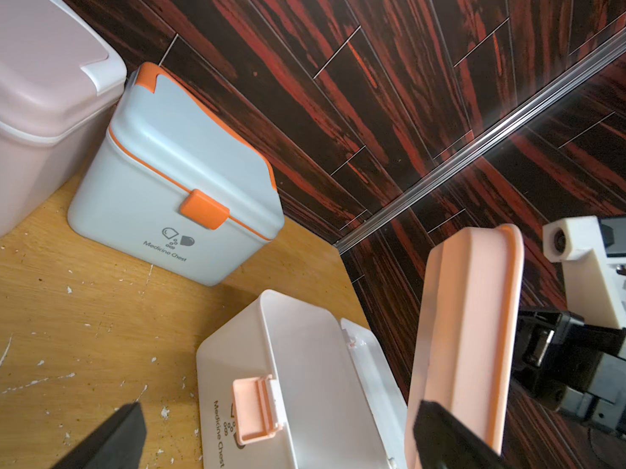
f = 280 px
the pink latch near 257,391 breadth (centimeters) ... 3.9
the pink latch near 257,391 depth estimate (centimeters) ... 24.7
